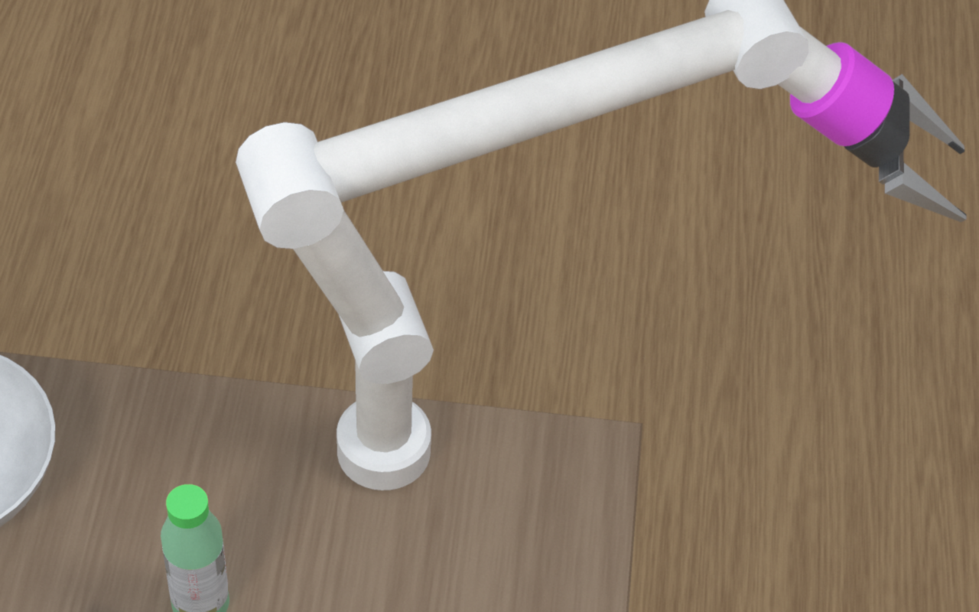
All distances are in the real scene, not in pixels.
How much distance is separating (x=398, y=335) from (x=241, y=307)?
1295 millimetres

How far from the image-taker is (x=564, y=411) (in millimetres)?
2739

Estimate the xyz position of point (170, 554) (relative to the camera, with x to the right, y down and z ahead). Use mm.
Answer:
(-235, 183, 1549)

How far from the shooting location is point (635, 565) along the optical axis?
8.528 feet

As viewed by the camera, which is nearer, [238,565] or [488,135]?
[488,135]

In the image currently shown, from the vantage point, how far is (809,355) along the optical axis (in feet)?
9.225

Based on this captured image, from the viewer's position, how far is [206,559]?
1553 mm

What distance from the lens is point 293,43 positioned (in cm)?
313.4

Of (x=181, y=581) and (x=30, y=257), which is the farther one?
(x=30, y=257)

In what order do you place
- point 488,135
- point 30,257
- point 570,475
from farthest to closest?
point 30,257, point 570,475, point 488,135

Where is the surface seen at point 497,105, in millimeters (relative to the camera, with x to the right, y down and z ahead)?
(6, -141, 1477)

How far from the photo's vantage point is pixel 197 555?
5.069 feet

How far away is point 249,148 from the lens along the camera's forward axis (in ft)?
4.682

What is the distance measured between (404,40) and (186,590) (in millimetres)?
1682

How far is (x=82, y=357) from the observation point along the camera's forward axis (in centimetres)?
276.1

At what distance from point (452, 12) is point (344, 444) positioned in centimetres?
159.6

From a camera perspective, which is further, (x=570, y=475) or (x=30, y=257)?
(x=30, y=257)

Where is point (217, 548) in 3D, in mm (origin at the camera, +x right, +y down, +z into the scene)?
(-202, 180, 1558)

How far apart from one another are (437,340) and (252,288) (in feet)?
0.871

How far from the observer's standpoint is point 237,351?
9.112ft

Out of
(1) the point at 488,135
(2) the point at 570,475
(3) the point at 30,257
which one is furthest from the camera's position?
(3) the point at 30,257

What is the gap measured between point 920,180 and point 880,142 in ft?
0.167

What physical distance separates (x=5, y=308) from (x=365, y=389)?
1.300 m
